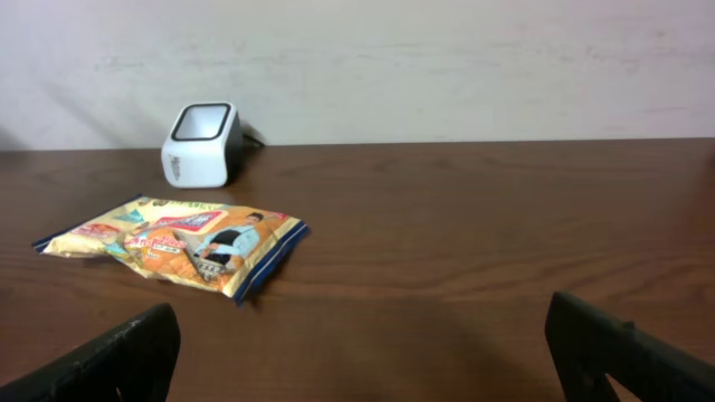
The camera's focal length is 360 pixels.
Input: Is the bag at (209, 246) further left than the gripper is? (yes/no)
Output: yes
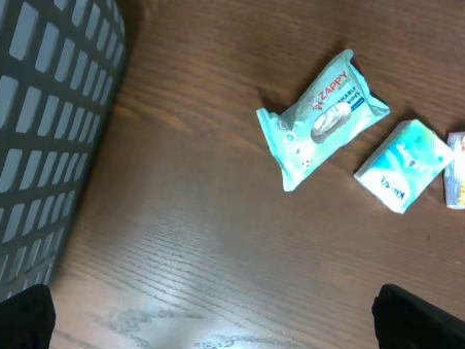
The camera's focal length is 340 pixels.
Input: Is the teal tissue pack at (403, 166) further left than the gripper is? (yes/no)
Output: no
